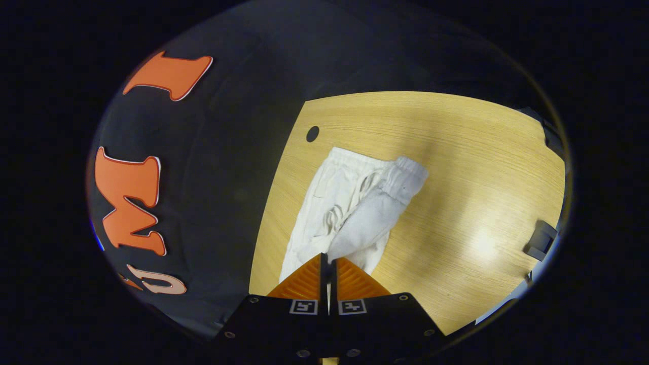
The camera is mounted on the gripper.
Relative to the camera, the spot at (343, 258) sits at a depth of 0.13 m.
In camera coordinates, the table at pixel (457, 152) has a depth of 0.18 m.
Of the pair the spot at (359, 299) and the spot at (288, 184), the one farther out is the spot at (288, 184).
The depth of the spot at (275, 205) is 0.52 m.
